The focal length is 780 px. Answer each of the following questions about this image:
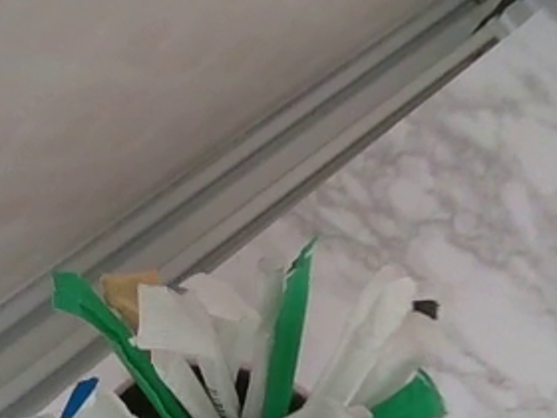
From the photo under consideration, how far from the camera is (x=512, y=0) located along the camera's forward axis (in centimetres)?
56.4

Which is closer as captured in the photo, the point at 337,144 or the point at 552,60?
the point at 337,144

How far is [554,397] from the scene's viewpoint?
443 mm

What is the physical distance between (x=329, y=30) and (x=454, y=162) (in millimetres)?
115

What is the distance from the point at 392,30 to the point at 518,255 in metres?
0.174

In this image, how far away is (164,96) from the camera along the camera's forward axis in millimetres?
350

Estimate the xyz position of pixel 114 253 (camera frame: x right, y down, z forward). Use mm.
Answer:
(-94, 26, 453)

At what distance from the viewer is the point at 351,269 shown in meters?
0.443

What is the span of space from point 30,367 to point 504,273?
0.901 ft

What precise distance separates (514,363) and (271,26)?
0.236 m

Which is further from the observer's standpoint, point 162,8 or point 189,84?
point 189,84

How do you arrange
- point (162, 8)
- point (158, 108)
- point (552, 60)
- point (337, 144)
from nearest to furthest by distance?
point (162, 8), point (158, 108), point (337, 144), point (552, 60)

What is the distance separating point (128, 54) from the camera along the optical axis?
286 mm

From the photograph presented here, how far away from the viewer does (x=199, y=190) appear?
47.7cm

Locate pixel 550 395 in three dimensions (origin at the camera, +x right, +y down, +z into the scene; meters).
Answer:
(0.160, 0.109, 0.443)

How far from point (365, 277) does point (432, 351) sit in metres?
0.057

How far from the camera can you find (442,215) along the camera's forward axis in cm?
46.9

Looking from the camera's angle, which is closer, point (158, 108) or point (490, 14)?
point (158, 108)

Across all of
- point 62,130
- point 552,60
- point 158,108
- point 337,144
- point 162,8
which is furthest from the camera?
point 552,60

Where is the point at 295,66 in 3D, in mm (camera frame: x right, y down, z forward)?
(11, -82, 465)

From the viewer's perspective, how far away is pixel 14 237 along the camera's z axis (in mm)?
358

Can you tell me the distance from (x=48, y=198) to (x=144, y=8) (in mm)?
117

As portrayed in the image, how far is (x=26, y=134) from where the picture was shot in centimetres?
27.8
